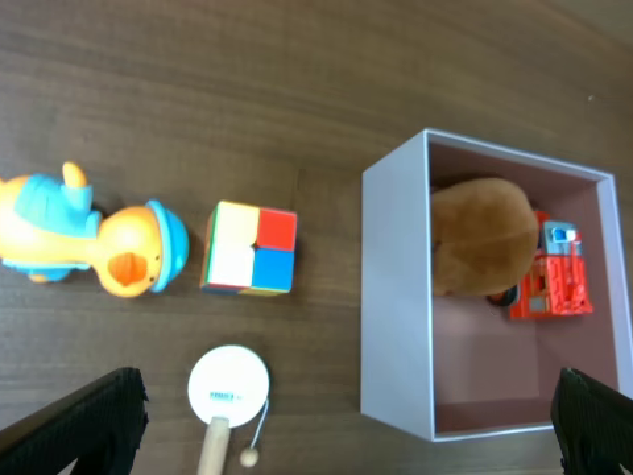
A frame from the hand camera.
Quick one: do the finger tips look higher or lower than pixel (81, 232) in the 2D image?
lower
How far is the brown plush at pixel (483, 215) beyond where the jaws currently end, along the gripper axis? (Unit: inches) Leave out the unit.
8.2
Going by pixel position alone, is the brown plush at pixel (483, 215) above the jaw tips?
yes
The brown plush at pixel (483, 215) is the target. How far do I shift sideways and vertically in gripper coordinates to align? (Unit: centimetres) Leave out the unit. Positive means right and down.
[9.4, 4.6]
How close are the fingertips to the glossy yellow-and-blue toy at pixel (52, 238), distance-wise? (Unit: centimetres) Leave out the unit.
20.0
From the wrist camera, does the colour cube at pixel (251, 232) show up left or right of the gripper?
left
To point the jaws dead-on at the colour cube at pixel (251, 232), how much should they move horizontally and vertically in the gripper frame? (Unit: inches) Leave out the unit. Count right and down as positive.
[-2.3, 1.5]
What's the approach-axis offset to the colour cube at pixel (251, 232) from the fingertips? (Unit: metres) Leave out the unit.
0.164
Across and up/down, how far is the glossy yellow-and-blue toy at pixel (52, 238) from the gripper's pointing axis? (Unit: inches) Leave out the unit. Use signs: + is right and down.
[-6.0, 0.9]
